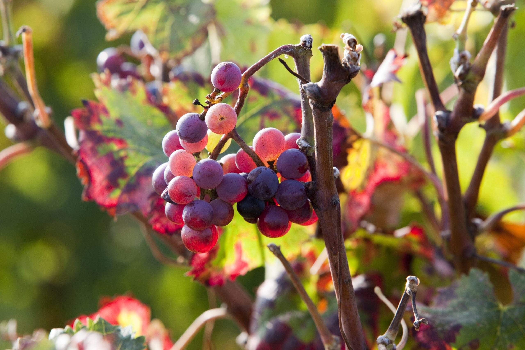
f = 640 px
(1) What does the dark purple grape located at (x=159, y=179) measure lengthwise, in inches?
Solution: 0.5
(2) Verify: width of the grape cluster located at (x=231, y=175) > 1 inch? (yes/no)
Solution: yes
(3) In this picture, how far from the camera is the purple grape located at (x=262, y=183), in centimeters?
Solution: 25.4
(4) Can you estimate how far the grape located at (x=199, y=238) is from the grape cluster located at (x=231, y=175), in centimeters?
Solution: 2.9
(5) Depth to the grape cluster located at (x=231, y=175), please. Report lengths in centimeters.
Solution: 26.1
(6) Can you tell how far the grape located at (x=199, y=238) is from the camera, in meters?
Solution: 0.261
